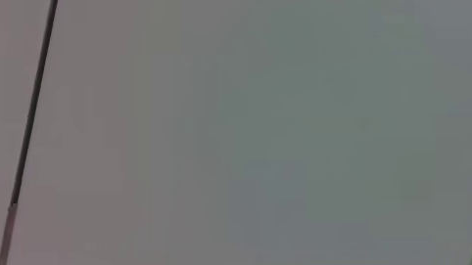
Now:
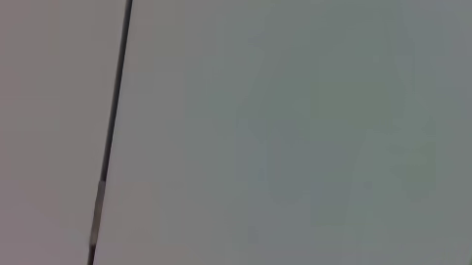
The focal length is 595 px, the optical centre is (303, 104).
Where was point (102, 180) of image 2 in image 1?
[13, 202]
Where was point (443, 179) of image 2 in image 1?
[371, 206]
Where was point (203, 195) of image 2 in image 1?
[125, 220]
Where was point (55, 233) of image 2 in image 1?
out of view
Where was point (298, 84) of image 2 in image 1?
[230, 107]
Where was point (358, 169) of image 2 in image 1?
[289, 195]
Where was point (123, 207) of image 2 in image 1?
[36, 234]
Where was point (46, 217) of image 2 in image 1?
out of view
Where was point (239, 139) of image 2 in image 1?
[166, 162]
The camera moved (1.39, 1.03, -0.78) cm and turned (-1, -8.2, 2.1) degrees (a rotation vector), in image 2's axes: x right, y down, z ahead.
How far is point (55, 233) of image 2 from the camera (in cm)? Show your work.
In image 1: out of view, so can't triangulate
Estimated depth ≈ 42.1 cm
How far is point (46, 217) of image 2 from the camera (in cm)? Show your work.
In image 1: out of view, so can't triangulate
Estimated depth ≈ 42.1 cm
